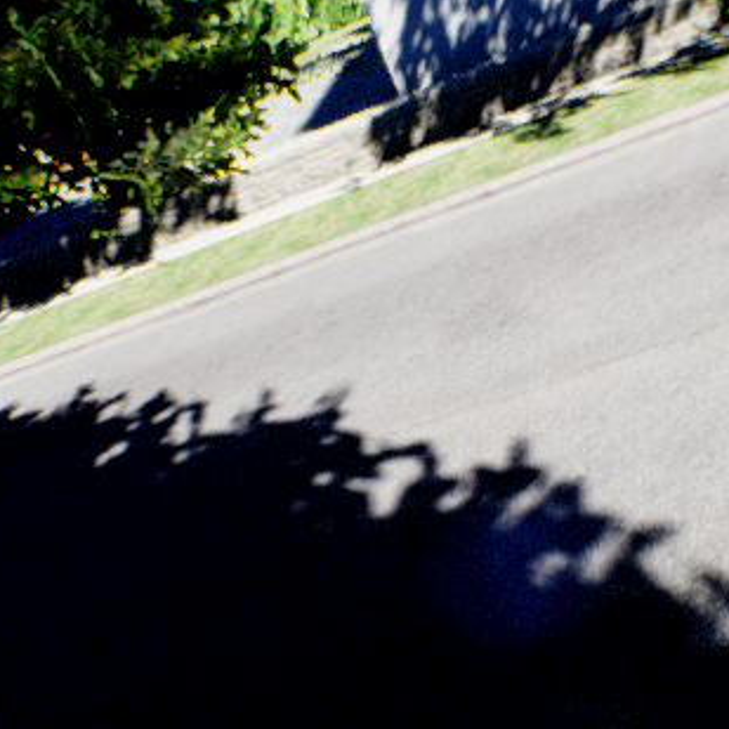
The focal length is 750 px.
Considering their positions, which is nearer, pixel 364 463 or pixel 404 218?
pixel 364 463

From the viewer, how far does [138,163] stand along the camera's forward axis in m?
11.8

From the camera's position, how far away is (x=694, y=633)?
9.94 feet

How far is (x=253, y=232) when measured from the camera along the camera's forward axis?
37.7ft

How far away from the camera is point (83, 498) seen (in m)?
6.70

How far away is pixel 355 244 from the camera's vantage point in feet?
30.8

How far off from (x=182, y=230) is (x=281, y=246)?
3.17 metres

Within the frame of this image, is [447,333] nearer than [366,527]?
No

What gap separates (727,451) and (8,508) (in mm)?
6148

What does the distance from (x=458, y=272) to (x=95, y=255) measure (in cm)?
790

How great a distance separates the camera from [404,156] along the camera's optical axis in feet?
38.2

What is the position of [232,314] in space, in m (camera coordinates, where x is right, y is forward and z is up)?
(-1.48, 9.14, 0.56)

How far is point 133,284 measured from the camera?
1181cm

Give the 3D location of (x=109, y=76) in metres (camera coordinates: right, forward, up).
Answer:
(-3.46, 11.33, 4.00)

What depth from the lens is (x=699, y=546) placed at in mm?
3382

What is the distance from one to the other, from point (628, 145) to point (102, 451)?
642 centimetres

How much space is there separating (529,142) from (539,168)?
3.52 ft

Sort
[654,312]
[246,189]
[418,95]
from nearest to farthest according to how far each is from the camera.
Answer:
[654,312] → [418,95] → [246,189]

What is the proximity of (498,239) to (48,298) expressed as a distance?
342 inches

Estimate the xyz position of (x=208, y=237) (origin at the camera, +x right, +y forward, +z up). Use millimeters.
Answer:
(-2361, 12428, 1983)

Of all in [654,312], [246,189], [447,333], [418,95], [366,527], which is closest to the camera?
[366,527]

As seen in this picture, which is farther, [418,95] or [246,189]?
[246,189]

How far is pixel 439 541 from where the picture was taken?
4.25 meters
